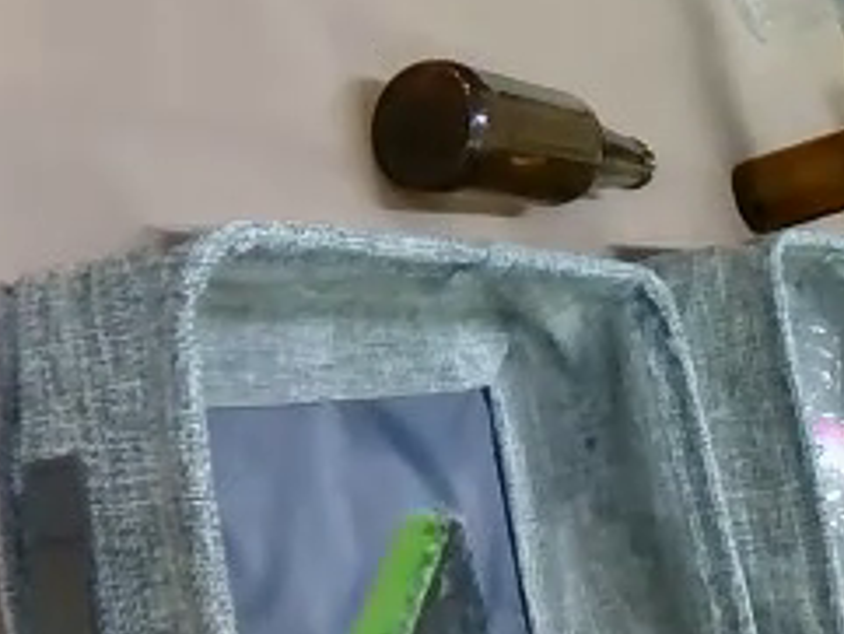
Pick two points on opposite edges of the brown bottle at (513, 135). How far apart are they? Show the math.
Real size ≈ 4.8 cm
Opposite edges: (508, 195), (518, 83)
Size in pixels = sqrt((518 - 508)^2 + (195 - 83)^2) = 112 px
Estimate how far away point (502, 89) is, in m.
0.517
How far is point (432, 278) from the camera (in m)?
0.423
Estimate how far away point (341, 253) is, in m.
0.335
